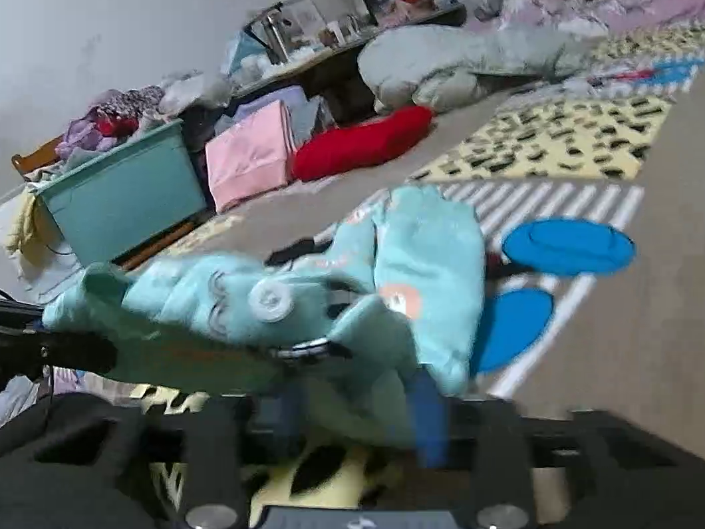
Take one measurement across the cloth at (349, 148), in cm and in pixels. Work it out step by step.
Real size ≈ 23.9 cm
Endpoints: (293, 165), (429, 125)
Apparent size = √((429 - 293)² + (165 - 125)²) = 142 px
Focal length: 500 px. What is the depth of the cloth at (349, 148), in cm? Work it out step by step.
Depth = focal length · real size / apparent size = 500 · 23.9 / 142 = 84.2 cm
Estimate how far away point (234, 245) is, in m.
0.67
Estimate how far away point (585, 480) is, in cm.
6.4
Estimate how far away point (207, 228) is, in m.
0.83
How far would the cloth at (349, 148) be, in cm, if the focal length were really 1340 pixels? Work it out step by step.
Depth = focal length · real size / apparent size = 1340 · 23.9 / 142 = 225.5 cm
